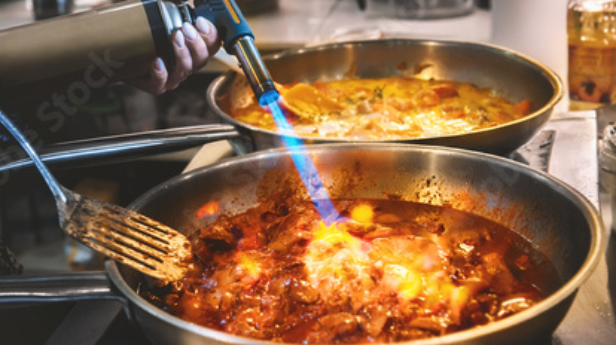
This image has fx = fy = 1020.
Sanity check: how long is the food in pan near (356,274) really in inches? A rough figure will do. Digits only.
11
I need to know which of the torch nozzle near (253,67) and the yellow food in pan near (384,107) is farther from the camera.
yellow food in pan
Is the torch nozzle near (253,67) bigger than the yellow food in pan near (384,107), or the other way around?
yellow food in pan
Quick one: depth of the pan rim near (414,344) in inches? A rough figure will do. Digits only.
22
